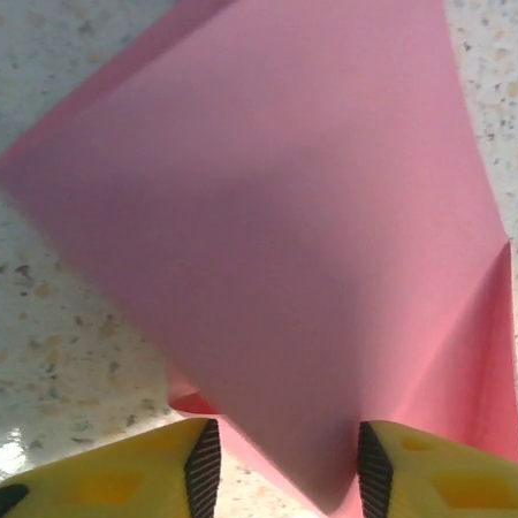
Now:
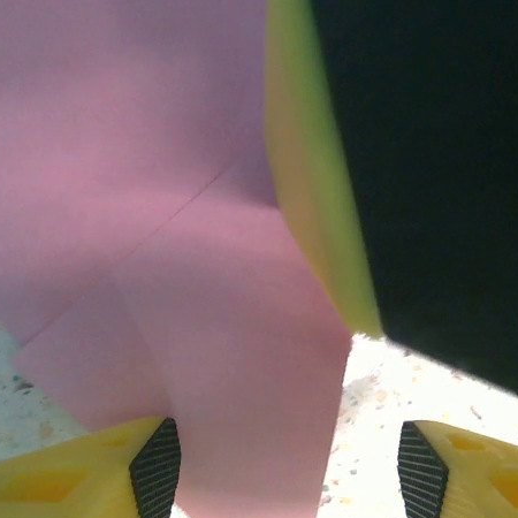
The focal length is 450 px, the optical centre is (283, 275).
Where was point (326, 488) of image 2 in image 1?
out of view
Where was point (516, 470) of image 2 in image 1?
on the gripper
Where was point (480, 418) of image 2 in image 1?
out of view
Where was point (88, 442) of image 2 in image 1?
on the gripper
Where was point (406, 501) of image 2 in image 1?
on the gripper
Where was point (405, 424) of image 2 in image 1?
on the gripper
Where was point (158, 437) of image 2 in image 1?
on the gripper
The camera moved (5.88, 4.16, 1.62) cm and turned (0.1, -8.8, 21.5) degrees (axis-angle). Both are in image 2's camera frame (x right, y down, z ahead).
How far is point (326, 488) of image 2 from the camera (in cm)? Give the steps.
Same point in image 1: out of view, so can't triangulate
Estimated depth ≈ 11.7 cm
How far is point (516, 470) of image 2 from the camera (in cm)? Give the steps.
Same point in image 1: it moves with the camera, so can't triangulate
Estimated depth ≈ 6.8 cm
